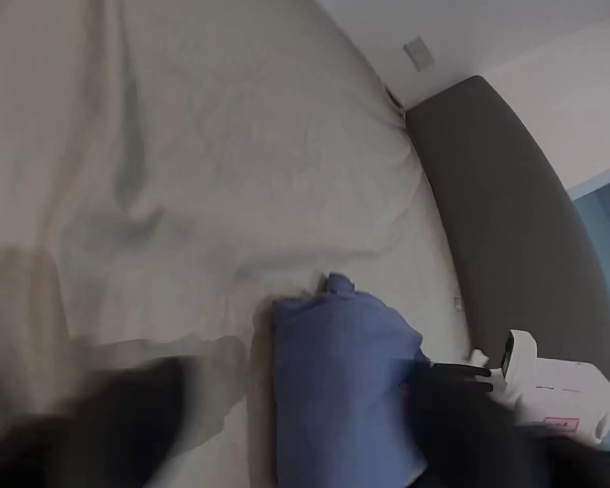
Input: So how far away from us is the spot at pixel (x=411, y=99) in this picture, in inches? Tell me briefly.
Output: About 53.3 inches from the camera.
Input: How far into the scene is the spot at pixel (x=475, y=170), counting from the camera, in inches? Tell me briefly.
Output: 42.9 inches or so.
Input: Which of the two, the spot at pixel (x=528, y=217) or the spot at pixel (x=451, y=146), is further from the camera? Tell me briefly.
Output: The spot at pixel (x=451, y=146), I'd say.
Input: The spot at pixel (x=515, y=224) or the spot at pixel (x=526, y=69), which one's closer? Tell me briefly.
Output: The spot at pixel (x=515, y=224), by the look of it.
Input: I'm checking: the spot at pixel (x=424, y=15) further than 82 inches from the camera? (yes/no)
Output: no
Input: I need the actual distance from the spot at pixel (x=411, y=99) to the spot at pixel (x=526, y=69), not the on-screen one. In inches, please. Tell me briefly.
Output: My estimate is 27.4 inches.
